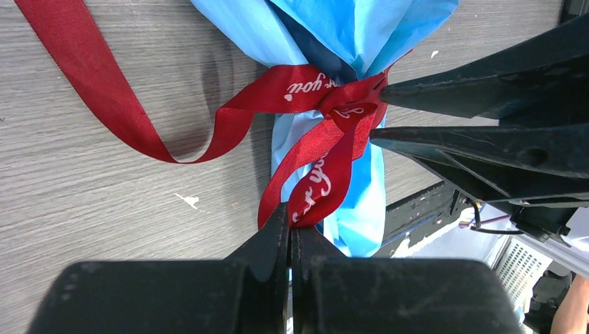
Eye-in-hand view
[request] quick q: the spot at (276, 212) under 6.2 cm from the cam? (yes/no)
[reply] no
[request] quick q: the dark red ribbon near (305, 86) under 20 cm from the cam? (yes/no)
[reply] yes
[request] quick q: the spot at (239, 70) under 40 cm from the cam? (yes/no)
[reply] yes
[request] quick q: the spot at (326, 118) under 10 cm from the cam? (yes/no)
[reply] no
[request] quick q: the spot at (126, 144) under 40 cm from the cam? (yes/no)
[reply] yes
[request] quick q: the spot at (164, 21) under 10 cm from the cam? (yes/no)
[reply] no
